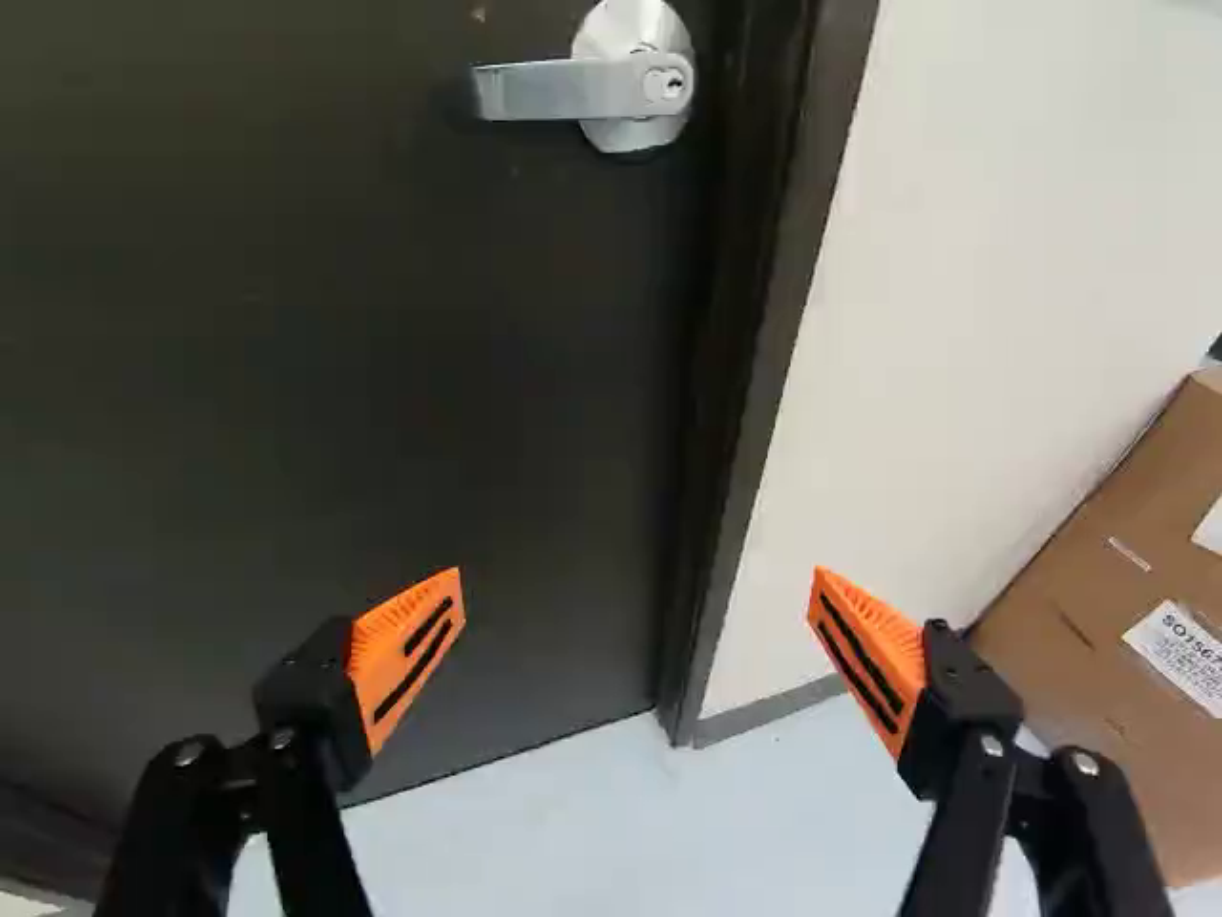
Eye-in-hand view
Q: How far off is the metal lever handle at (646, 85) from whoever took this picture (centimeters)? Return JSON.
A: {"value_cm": 25}
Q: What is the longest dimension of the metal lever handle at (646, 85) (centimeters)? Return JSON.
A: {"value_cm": 12}
